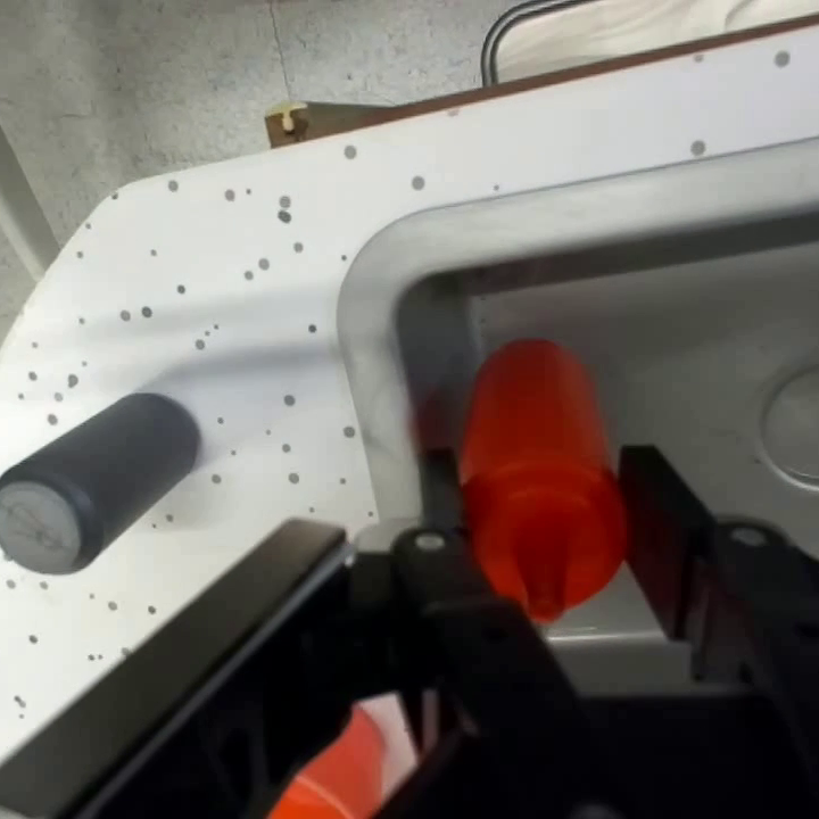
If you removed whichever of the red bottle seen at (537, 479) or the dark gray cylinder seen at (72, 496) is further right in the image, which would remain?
the dark gray cylinder

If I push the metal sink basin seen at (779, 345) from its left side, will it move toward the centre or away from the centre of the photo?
away from the centre

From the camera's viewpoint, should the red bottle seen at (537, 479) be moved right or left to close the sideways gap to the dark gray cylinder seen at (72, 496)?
left

